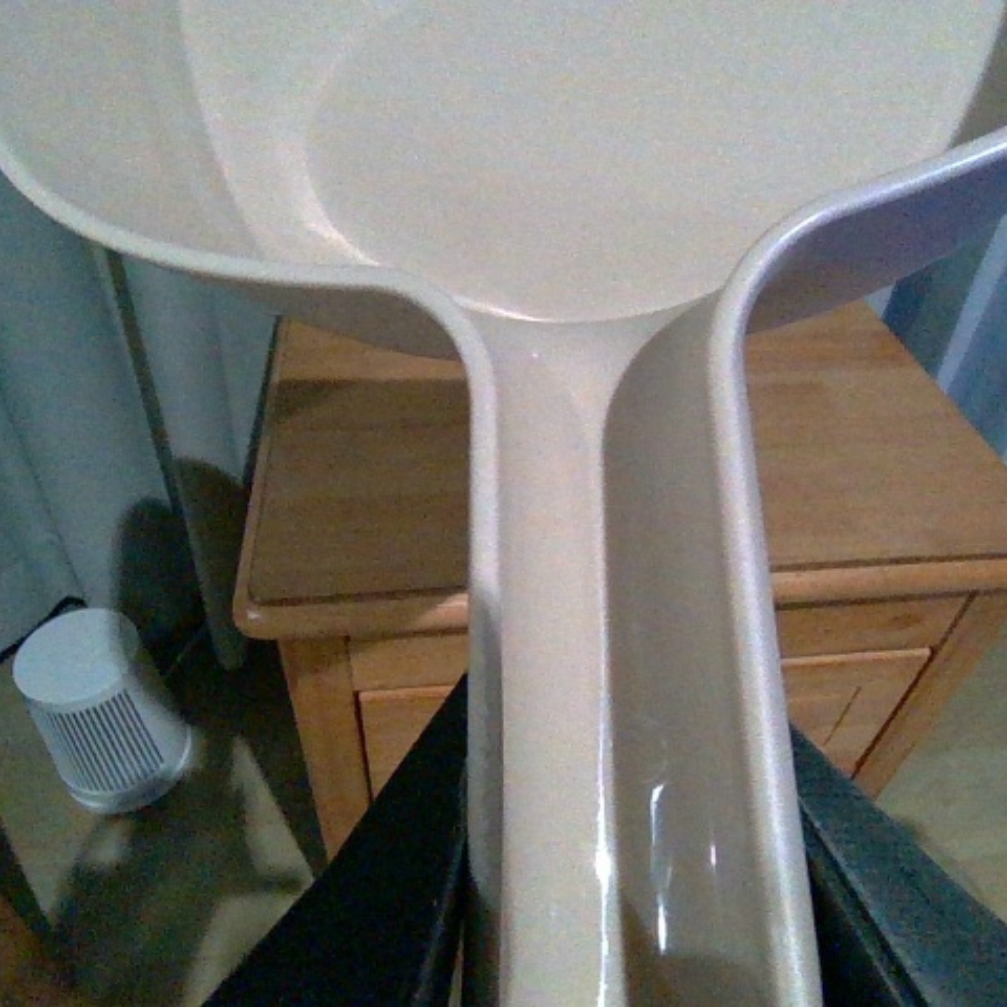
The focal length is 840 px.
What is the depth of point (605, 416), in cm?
10.7
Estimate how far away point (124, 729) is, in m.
0.76
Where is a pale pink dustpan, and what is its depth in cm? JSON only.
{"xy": [550, 147], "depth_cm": 17.1}
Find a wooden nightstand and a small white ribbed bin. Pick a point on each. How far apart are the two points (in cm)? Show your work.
Wooden nightstand: pixel (382, 481), depth ≈ 50.0 cm
Small white ribbed bin: pixel (105, 710), depth ≈ 73.4 cm
Gap across the image ≈ 34.4 cm
Depth gap = 73.4 - 50.0 = 23.4 cm
Total distance = √(gap across the image² + depth gap²) = √(34.4² + 23.4²) = 41.6 cm
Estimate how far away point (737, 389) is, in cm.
8.2
